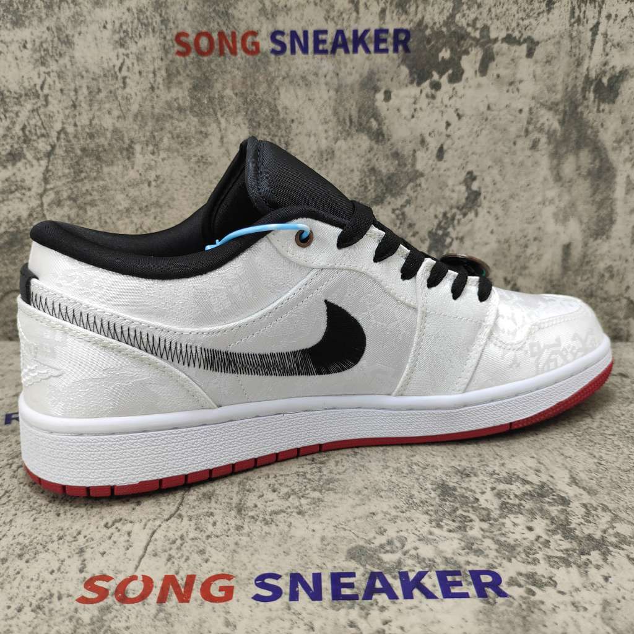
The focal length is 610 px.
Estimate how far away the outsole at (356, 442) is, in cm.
29.6
